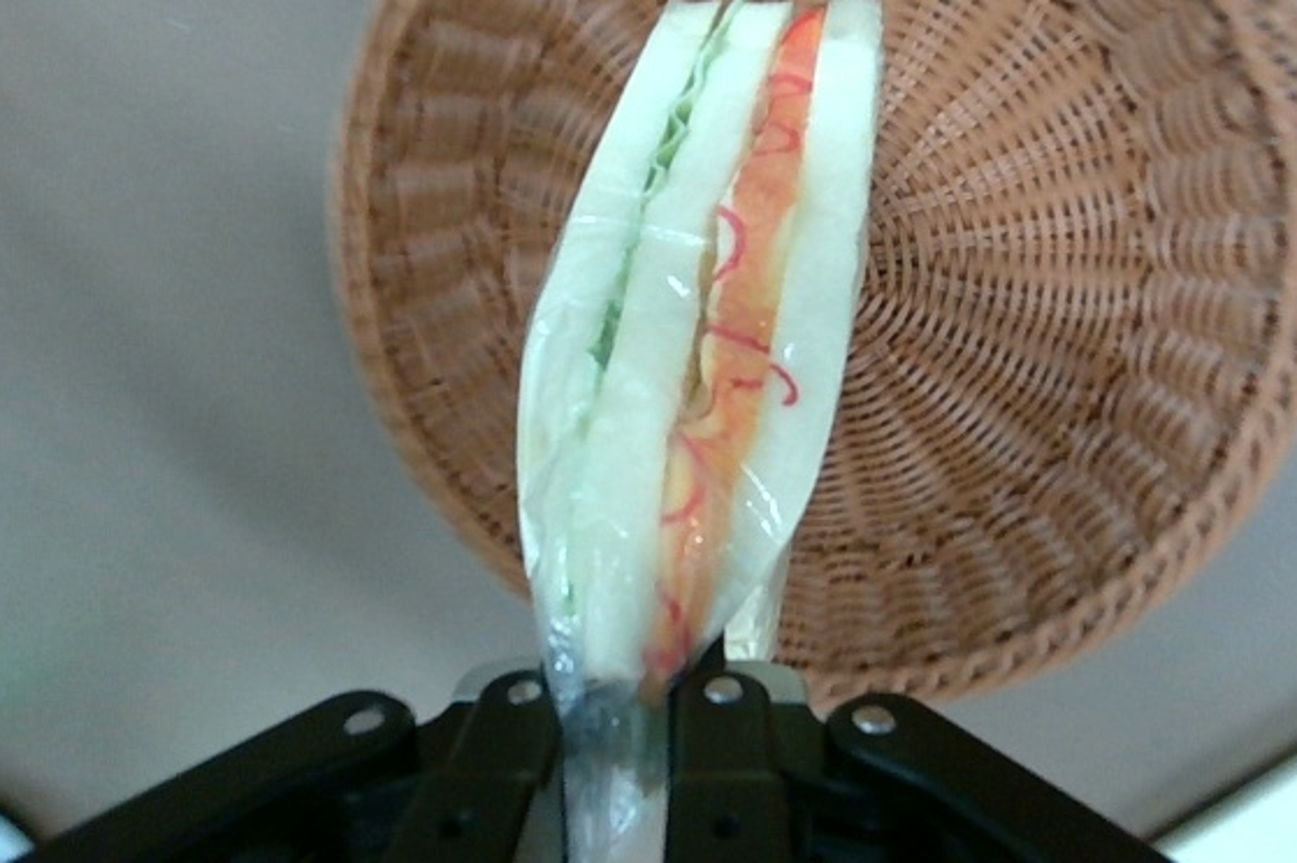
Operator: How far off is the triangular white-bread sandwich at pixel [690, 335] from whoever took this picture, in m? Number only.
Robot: 0.144
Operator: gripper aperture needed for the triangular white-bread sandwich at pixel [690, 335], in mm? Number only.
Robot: 51
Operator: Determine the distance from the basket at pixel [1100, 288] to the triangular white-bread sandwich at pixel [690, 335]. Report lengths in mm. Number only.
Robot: 188
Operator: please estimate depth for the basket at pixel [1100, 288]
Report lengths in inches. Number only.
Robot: 11.2
